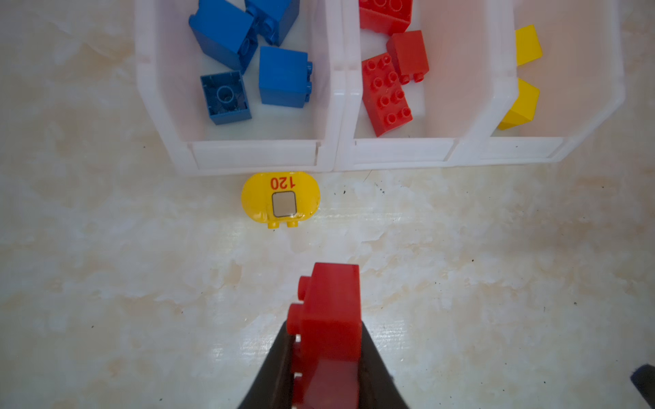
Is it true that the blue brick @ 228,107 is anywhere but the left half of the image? no
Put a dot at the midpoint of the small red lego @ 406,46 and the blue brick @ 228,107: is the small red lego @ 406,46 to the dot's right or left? right
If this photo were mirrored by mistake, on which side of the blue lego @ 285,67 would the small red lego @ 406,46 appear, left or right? left
